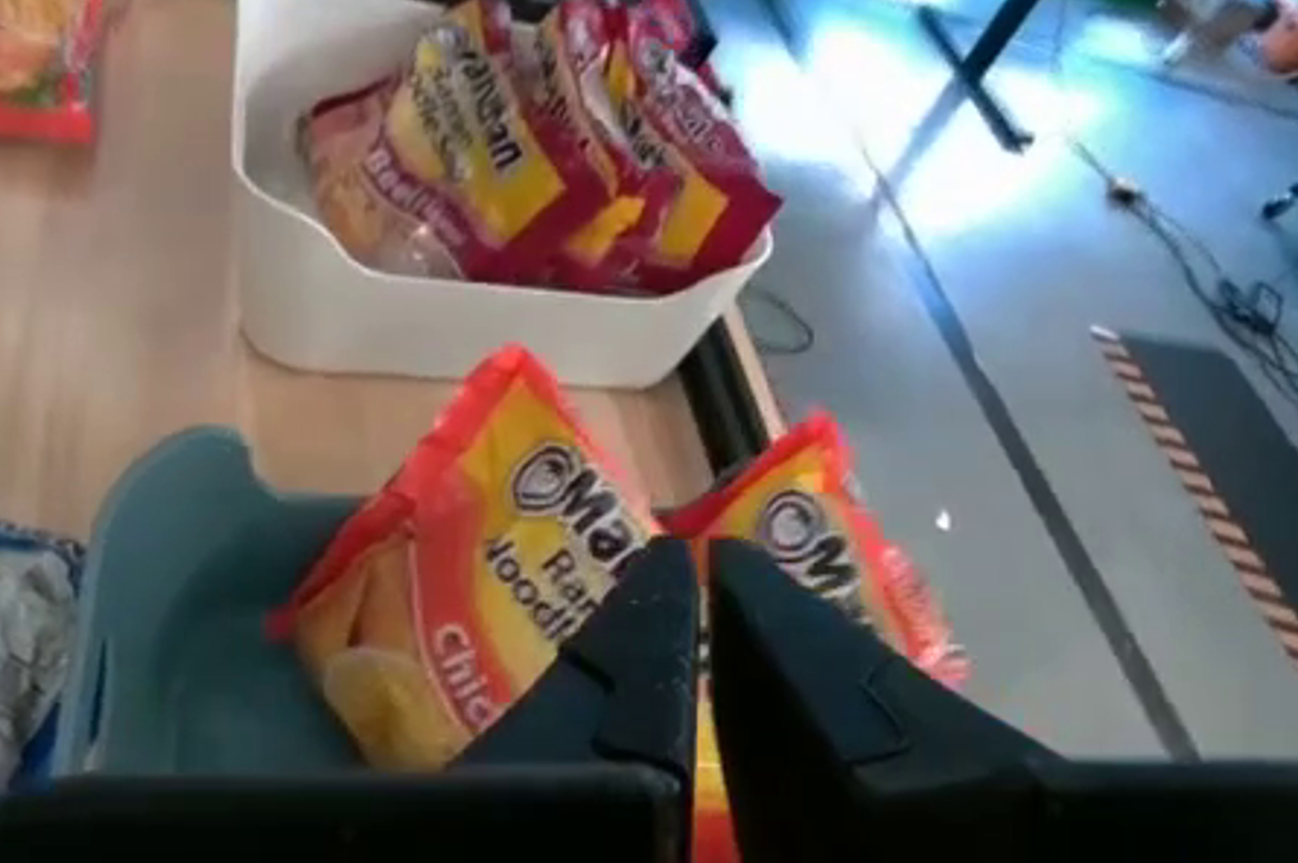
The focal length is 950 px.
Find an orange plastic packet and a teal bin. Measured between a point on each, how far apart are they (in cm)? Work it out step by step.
Orange plastic packet: pixel (465, 572), depth ≈ 24.4 cm
Teal bin: pixel (191, 701), depth ≈ 26.1 cm
Gap in the image plane ≈ 8.9 cm
Depth gap = 26.1 - 24.4 = 1.7 cm
Straight-line distance = √(gap in the image plane² + depth gap²) = √(8.9² + 1.7²) = 9.1 cm
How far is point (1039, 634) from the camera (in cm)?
161.9
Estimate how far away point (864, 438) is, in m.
1.772
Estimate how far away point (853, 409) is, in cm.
181.4
